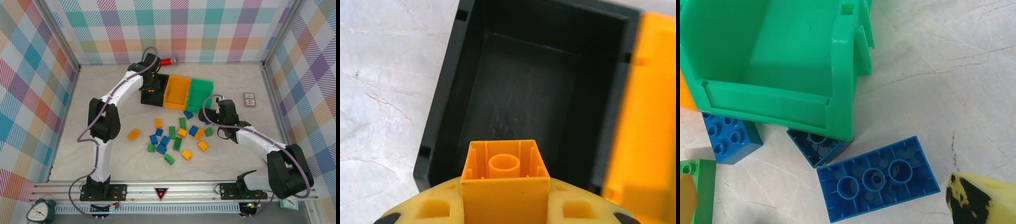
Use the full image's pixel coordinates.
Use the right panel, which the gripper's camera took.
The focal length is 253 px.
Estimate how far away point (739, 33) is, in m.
0.21
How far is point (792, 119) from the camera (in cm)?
16.4
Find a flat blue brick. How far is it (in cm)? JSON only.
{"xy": [877, 177], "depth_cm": 14.9}
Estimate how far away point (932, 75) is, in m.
0.18
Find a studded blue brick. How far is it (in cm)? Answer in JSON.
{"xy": [730, 135], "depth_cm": 18.9}
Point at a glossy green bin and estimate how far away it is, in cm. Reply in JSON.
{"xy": [775, 20], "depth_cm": 23.7}
